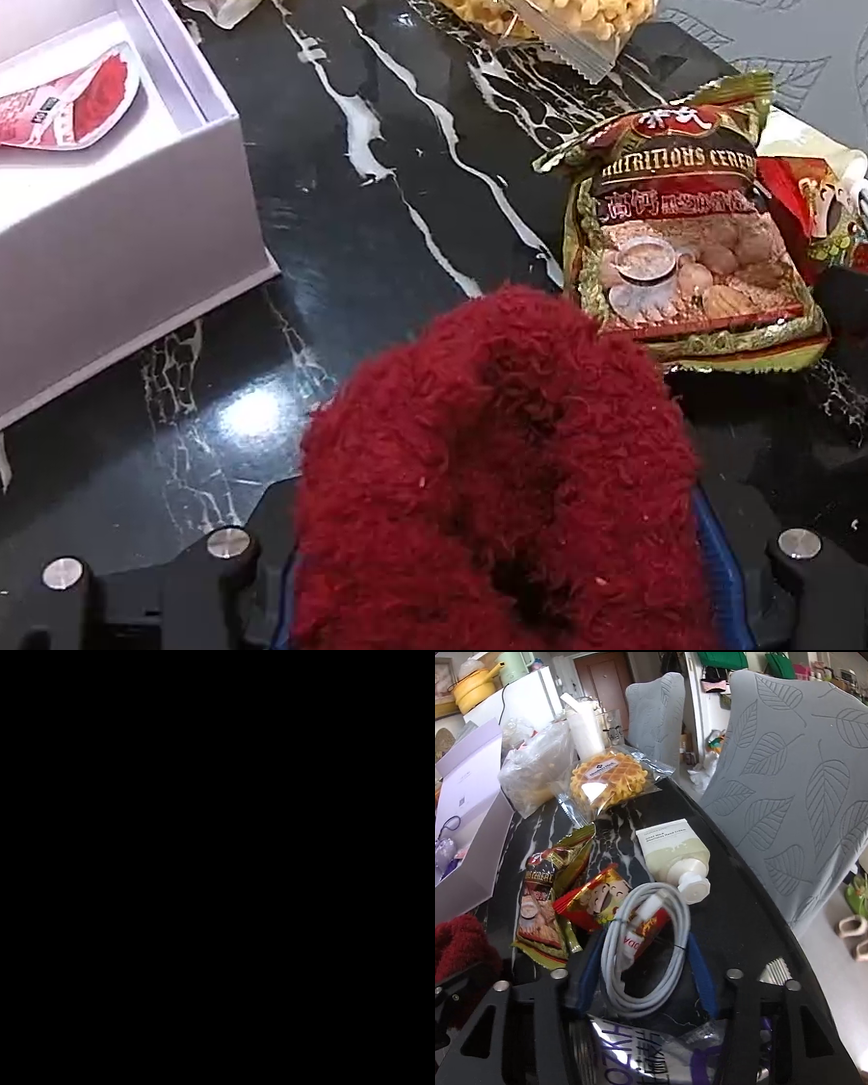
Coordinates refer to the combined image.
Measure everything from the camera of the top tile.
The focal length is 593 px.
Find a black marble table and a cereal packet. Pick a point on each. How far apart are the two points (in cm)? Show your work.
Black marble table: pixel (357, 162), depth ≈ 20.3 cm
Cereal packet: pixel (689, 248), depth ≈ 16.2 cm
Difference in the image plane ≈ 11.0 cm
Depth difference = 20.3 - 16.2 = 4.1 cm
Distance = sqrt(difference in the image plane^2 + depth difference^2) = sqrt(11.0^2 + 4.1^2) = 11.7 cm
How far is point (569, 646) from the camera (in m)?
0.069
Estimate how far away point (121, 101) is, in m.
0.189
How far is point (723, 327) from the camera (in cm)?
15.8
